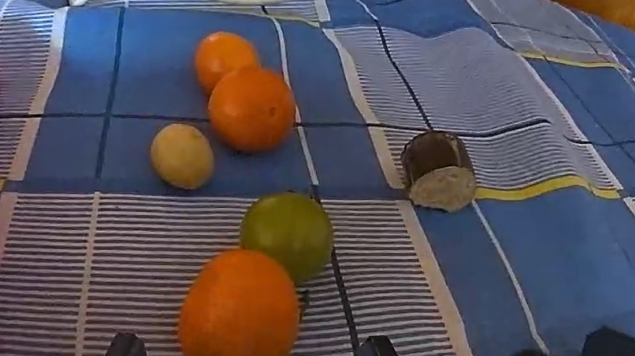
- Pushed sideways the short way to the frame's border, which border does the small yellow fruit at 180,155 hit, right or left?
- Left
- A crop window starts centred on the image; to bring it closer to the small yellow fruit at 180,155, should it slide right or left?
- Left
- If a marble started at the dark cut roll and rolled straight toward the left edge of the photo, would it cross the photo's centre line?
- Yes
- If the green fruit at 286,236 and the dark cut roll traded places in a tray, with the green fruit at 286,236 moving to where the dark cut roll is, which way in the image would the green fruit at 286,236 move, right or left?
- Right
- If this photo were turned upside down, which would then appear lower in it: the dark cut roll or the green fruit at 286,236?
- The dark cut roll
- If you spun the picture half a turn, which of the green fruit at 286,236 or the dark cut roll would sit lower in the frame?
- The dark cut roll
